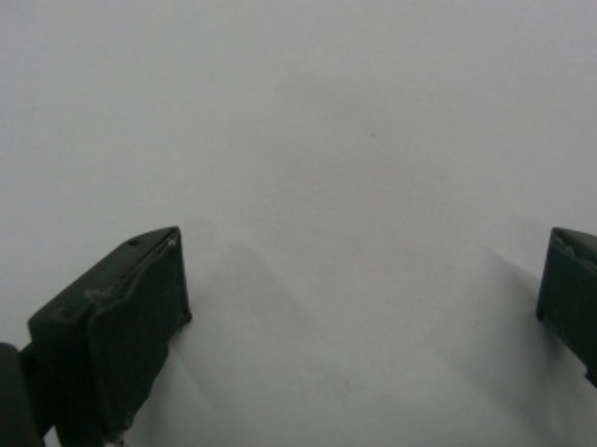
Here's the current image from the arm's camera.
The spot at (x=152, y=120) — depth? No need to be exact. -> Around 13 centimeters.
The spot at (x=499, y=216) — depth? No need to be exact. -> Around 11 centimeters.
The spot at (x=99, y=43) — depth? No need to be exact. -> Around 15 centimeters.
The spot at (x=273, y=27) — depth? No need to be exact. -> Around 15 centimeters.
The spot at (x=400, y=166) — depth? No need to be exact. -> Around 12 centimeters.
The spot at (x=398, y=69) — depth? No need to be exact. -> Around 14 centimeters.
